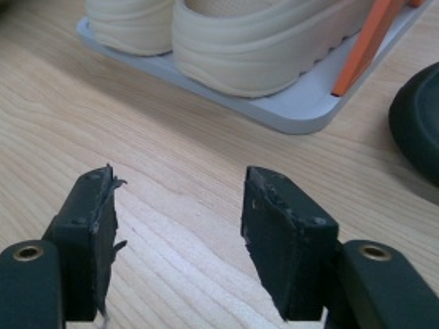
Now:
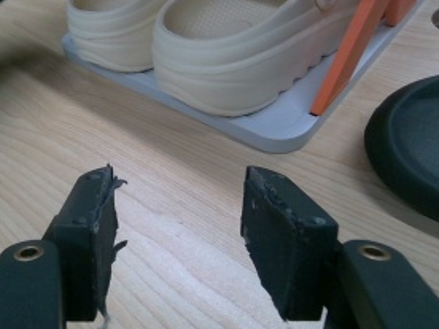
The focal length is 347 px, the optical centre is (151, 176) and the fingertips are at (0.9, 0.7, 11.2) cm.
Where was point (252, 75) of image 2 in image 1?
[273, 55]
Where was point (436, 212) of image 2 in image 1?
out of view
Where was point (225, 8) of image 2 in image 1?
out of view
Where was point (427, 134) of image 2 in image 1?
out of view
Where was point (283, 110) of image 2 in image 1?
[305, 91]
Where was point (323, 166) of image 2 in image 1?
[345, 146]
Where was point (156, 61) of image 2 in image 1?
[175, 41]
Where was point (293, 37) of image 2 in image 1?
[315, 16]
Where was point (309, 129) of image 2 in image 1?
[331, 110]
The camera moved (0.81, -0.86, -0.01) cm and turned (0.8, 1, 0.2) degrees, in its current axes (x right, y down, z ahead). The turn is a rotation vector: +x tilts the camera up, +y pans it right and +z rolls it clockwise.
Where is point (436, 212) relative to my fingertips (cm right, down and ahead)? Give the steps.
Match in image 1: out of view, so can't triangulate
Estimated depth ~ 16.3 cm
Right of the camera = (x - centre x) * depth / focal length = (436 - 151) * 16.3 / 347 = 13.4 cm
Down from the camera = (y - centre y) * depth / focal length = (212 - 176) * 16.3 / 347 = 1.7 cm
From the fingertips = (right, down, depth) - fingertips = (13.4, 1.7, 16.3) - (0.9, 0.7, 11.2) = (12.5, 1.0, 5.1) cm
Between the fingers? no
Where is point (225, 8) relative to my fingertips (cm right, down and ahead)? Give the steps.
Match in image 1: out of view, so can't triangulate
Estimated depth ~ 24.1 cm
Right of the camera = (x - centre x) * depth / focal length = (225 - 151) * 24.1 / 347 = 5.1 cm
Down from the camera = (y - centre y) * depth / focal length = (8 - 176) * 24.1 / 347 = -11.7 cm
From the fingertips = (right, down, depth) - fingertips = (5.1, -11.7, 24.1) - (0.9, 0.7, 11.2) = (4.2, -12.4, 12.9) cm
Between the fingers? no
